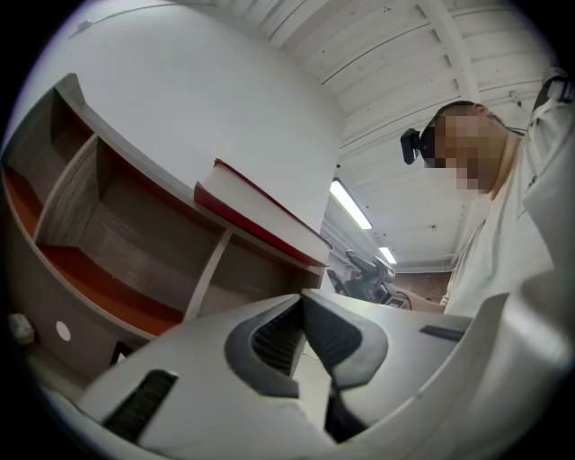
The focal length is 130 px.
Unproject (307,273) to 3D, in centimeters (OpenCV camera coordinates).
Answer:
(4.3, 12.7, 36.1)

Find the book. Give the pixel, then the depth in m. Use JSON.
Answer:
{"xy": [261, 212], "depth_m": 0.194}

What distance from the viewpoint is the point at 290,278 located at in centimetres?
40.2

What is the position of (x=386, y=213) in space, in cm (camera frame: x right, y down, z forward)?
(172.4, -26.2, 217.5)

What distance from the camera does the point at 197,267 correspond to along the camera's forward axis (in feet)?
0.817

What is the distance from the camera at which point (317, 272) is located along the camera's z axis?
34.0 centimetres

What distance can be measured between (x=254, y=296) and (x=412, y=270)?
5.077 meters

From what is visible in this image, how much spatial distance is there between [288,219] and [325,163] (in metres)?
0.577

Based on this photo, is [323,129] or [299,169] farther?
[323,129]

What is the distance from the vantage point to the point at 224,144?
13.20 inches

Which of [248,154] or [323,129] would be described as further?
[323,129]

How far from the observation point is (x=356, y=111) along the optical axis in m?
1.042

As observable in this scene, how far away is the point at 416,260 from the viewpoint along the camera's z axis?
3210 millimetres

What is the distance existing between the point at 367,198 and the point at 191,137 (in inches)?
92.65

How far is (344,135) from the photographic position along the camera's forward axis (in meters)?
1.323

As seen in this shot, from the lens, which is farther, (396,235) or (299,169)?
(396,235)

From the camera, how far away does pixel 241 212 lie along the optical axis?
0.577 ft

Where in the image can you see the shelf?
(109, 225)

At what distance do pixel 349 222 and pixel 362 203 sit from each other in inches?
26.65
